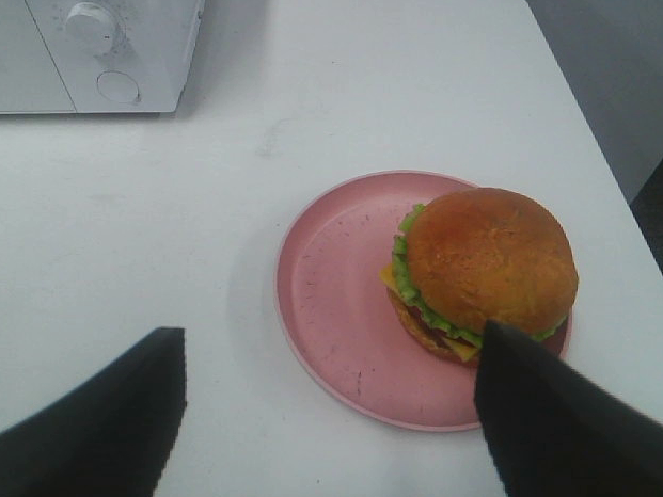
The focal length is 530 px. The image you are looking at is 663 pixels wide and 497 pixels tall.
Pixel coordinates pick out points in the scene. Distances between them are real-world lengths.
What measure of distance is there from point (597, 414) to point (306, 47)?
22.94 inches

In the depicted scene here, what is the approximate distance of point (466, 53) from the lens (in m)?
0.599

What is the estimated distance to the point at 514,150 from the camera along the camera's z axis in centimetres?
50.4

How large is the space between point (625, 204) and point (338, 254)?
0.257m

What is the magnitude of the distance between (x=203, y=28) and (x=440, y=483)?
21.18 inches

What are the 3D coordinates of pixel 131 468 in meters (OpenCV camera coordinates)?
(-0.033, 0.037, 0.092)

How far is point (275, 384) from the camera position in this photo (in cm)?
36.5

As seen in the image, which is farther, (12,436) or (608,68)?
(608,68)

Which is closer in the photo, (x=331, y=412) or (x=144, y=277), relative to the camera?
(x=331, y=412)

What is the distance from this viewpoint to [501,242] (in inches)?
12.16

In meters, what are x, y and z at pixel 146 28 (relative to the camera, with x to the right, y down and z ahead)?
(-0.151, -0.180, 0.432)

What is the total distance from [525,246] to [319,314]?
0.154 m

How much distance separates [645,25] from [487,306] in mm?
721

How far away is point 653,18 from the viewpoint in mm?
786

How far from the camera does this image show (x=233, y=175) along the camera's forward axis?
18.91 inches

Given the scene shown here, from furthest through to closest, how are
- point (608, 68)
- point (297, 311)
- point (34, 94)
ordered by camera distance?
1. point (608, 68)
2. point (34, 94)
3. point (297, 311)

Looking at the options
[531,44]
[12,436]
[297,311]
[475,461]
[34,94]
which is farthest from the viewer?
[531,44]

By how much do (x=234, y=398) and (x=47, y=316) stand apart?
15.6 centimetres

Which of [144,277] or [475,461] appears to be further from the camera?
[144,277]

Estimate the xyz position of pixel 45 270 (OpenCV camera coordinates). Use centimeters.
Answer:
(-22.2, 1.7, 41.9)

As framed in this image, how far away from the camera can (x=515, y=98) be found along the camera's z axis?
21.74 inches

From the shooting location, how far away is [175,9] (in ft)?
1.619

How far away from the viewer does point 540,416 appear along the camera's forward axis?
0.092 metres
